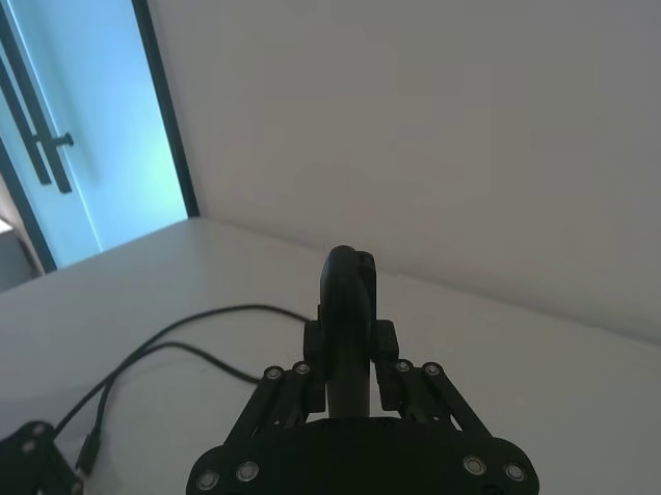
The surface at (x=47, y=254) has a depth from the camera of 2.419 m.
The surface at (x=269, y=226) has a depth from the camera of 0.775 m.
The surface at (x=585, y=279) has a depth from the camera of 0.419 m.
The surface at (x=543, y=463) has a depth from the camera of 0.282 m.
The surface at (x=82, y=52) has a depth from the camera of 1.135 m.
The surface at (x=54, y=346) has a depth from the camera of 0.485 m.
